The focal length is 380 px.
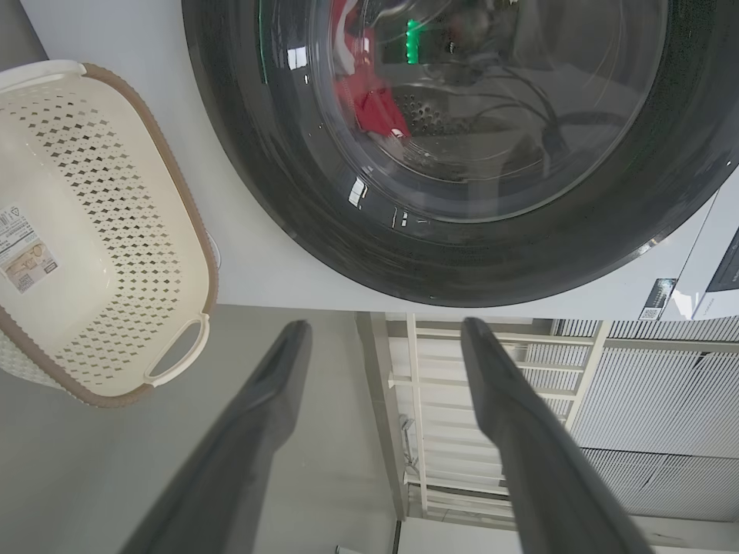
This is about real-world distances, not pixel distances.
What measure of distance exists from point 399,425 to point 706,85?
2.38 metres

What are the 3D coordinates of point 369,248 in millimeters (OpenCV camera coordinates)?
(1, -32, 447)

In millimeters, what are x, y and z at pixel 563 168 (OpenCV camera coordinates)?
(204, -114, 387)

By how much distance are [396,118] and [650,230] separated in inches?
12.19

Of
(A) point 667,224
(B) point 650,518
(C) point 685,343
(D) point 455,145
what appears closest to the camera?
(A) point 667,224

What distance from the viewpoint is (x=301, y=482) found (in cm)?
116.7

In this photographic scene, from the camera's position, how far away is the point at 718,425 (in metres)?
1.83

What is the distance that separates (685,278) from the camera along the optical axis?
1.396ft

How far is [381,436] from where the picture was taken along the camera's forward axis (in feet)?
7.38

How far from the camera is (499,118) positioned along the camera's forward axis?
434 mm

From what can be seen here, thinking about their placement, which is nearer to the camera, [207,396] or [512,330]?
[207,396]

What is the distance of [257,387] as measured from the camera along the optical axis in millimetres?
80

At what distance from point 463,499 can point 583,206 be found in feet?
10.16

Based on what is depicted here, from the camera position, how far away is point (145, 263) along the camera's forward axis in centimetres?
52.5

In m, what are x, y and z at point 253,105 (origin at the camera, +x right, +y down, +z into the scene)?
(-0.115, -0.170, 0.383)

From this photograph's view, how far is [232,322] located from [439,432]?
6.435 feet

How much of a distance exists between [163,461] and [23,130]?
0.51 m

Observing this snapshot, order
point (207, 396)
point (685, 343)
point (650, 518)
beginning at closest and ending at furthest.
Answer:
point (207, 396)
point (685, 343)
point (650, 518)

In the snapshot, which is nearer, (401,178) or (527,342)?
(401,178)

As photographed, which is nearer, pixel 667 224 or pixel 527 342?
pixel 667 224

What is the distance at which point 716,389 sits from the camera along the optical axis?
1.70 meters

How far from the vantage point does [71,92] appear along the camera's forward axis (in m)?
0.37

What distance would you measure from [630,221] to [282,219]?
1.202 feet
